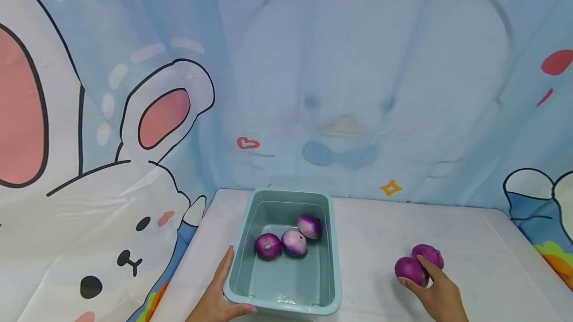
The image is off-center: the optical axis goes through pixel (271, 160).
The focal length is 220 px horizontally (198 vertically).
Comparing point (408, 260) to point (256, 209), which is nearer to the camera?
point (408, 260)

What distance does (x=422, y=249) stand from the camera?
0.592 metres

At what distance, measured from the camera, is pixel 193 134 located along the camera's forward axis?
63.8 centimetres

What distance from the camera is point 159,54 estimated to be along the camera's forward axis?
45.8 cm

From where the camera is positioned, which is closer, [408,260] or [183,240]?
[408,260]

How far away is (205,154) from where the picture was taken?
73.0 cm

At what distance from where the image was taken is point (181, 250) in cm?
65.5

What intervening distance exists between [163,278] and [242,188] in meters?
0.428

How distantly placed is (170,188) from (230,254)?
0.811ft

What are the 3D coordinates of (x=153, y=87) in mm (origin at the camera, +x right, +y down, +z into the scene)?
(-257, -177, 477)

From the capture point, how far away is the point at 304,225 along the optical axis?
2.050 feet

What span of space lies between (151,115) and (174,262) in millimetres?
449

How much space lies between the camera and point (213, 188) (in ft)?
2.811

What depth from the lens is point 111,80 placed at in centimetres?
40.0

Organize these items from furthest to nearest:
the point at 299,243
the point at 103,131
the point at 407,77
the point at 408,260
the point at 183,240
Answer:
the point at 183,240, the point at 299,243, the point at 408,260, the point at 407,77, the point at 103,131

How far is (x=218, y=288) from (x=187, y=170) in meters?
0.355

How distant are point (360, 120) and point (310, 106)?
13.4 cm

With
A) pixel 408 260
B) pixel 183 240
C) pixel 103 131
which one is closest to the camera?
pixel 103 131

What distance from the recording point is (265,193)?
637 mm

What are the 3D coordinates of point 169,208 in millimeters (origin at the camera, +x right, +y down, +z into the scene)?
(-272, 139, 584)

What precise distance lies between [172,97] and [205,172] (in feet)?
1.089

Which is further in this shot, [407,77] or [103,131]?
[407,77]

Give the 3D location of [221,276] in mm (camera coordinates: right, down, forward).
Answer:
(-98, 252, 433)
